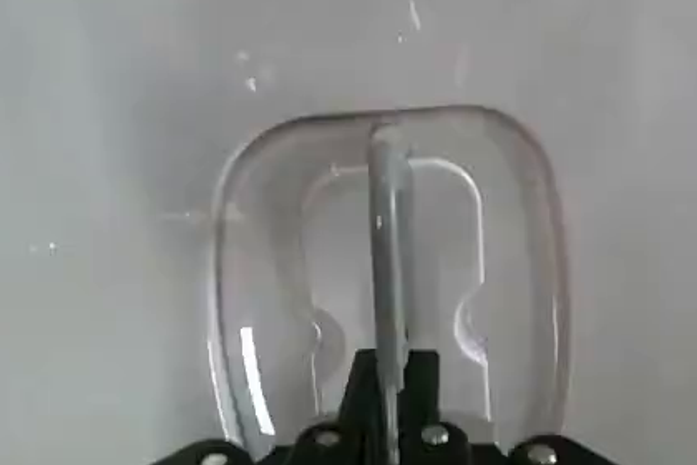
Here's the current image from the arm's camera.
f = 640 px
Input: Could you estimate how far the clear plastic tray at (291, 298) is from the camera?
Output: 16.9 cm.
